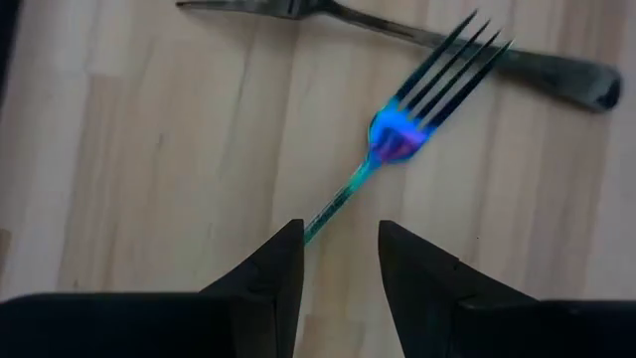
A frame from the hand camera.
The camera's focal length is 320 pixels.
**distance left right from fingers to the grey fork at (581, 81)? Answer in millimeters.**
103 mm to the right

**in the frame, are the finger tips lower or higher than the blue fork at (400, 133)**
Lower

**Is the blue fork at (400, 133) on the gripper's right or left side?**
Right

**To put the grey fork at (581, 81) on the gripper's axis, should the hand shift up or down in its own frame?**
Up

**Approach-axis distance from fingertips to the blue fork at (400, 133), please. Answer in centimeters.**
3.6 cm

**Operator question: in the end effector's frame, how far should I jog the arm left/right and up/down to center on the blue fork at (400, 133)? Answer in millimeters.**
23 mm to the right / 29 mm up

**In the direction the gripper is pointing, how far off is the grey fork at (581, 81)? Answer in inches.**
1.9 in

